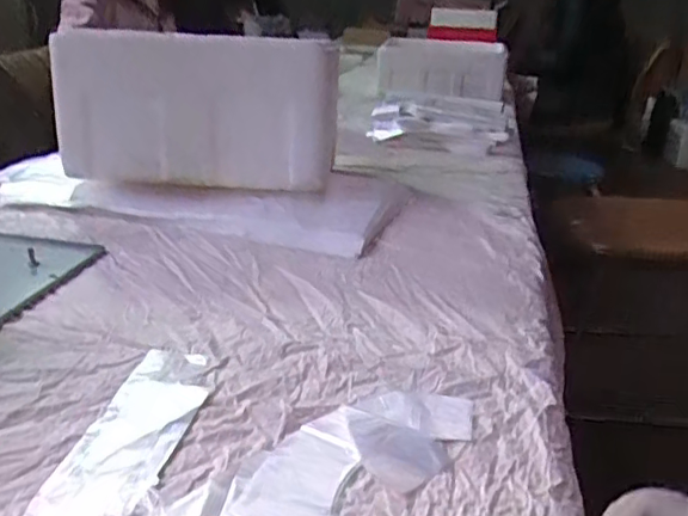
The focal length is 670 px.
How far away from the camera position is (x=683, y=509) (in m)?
0.24

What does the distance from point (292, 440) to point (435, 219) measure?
0.56 meters

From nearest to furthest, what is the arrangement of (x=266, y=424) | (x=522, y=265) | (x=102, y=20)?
(x=266, y=424)
(x=522, y=265)
(x=102, y=20)

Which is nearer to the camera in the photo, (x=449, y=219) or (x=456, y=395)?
(x=456, y=395)

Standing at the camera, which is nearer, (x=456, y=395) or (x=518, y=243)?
(x=456, y=395)

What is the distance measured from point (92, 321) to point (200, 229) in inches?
10.26

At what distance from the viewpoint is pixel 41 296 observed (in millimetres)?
813

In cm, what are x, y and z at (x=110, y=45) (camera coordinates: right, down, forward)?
(-36.6, -33.2, 105.4)

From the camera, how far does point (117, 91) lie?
106.5 cm

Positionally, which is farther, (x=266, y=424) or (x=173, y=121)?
(x=173, y=121)

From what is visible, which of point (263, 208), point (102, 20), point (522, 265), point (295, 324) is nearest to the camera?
point (295, 324)

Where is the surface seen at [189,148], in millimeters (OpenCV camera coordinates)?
(-246, -174, 1070)

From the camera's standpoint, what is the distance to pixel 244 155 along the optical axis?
1.05 meters

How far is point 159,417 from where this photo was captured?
599mm

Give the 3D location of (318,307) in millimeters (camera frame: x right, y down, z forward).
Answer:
(-30, 58, 787)

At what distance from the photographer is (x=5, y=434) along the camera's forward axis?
58.1 cm

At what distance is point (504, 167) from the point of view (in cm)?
135.5

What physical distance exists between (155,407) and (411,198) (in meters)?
0.65

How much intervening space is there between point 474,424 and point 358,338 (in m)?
0.17

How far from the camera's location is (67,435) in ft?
1.90

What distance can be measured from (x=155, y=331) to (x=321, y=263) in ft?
0.82

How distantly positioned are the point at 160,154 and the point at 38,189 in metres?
0.22

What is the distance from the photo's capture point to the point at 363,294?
806 mm
